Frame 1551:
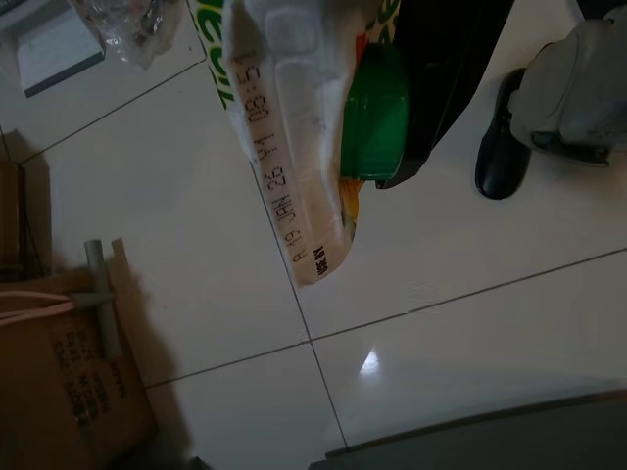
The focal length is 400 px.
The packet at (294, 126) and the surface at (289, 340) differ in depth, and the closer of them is the packet at (294, 126).
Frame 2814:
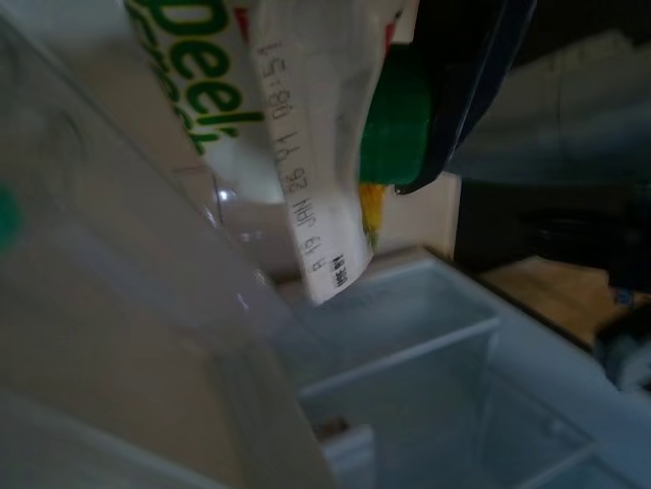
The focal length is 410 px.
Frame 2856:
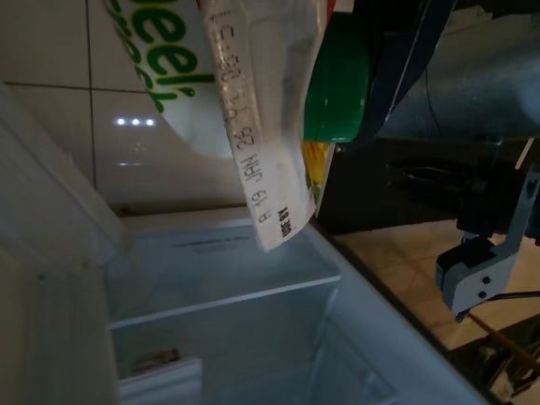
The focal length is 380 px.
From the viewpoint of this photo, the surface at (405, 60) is 7.2 centimeters away.
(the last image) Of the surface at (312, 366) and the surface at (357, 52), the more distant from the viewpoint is the surface at (312, 366).
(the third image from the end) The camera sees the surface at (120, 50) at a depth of 75.3 centimeters.
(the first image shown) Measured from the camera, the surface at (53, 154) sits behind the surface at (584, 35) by 52.5 centimeters.
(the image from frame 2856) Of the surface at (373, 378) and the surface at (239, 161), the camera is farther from the surface at (373, 378).
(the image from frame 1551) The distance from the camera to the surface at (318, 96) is 6.1 centimeters.
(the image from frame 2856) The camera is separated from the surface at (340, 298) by 66.7 centimeters.
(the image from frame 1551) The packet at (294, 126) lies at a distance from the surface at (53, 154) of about 93.5 centimeters.
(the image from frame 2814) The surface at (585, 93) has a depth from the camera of 28.2 centimeters.
